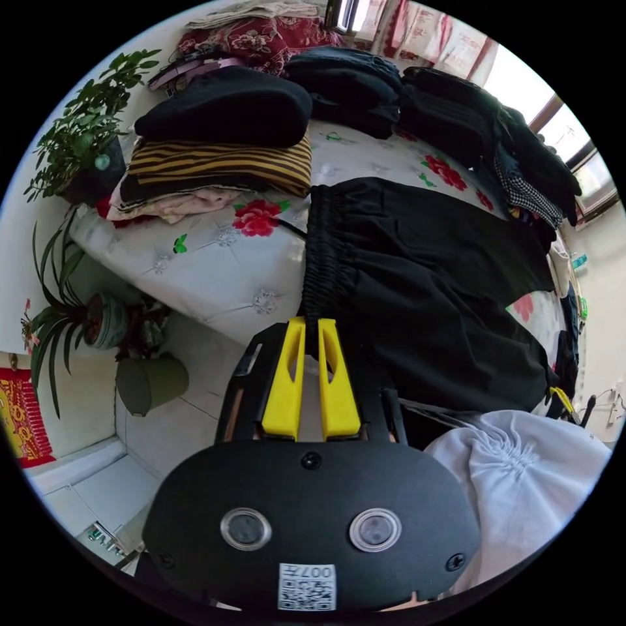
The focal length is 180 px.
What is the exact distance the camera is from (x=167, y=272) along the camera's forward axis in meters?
0.235

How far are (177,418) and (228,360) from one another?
2.000 feet

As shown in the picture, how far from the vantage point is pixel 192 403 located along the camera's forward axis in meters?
0.953

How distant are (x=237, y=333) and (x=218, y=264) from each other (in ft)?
0.354

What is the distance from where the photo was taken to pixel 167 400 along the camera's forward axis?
0.759m

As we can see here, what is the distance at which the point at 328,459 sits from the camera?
0.153 ft

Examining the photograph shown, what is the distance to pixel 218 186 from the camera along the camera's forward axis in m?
0.232

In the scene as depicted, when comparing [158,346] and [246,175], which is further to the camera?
[158,346]

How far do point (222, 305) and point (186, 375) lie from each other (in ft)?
3.451

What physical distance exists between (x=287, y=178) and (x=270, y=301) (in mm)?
198

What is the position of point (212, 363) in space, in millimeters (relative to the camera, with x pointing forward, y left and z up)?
(1008, 649, -280)

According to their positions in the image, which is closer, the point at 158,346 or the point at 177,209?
the point at 177,209

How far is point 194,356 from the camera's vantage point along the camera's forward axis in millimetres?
994

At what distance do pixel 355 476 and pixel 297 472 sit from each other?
0.68 inches

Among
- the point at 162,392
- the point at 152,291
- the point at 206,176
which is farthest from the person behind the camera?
the point at 162,392

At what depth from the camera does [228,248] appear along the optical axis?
250 mm

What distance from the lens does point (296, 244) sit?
0.864 ft

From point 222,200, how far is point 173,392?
107.2cm

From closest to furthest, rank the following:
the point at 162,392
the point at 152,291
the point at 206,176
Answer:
the point at 206,176 < the point at 152,291 < the point at 162,392

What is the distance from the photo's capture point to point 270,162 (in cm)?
21.0

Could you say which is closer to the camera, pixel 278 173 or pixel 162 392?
pixel 278 173

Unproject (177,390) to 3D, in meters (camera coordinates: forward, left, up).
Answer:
(0.838, 0.821, -0.422)

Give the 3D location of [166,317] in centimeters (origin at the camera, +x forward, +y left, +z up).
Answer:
(93.3, 95.7, 0.6)
